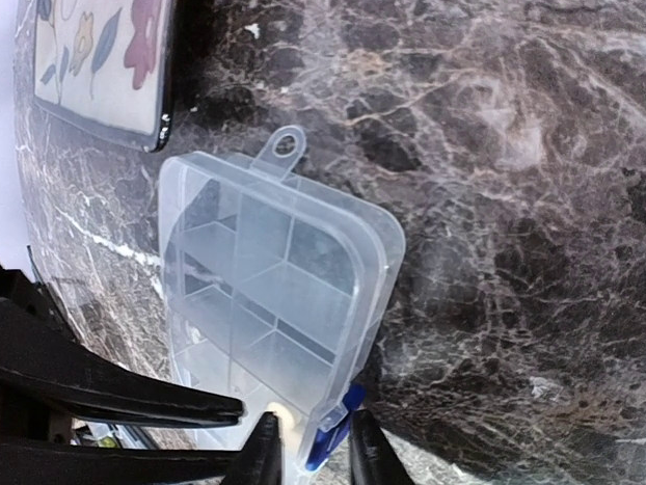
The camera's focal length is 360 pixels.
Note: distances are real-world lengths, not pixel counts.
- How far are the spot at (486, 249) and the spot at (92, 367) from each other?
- 9.5 cm
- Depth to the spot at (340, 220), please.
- 7.4 cm
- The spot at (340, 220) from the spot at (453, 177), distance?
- 2.5 cm
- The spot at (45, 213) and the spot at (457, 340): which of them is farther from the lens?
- The spot at (45, 213)
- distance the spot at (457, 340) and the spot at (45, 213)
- 39.6 cm
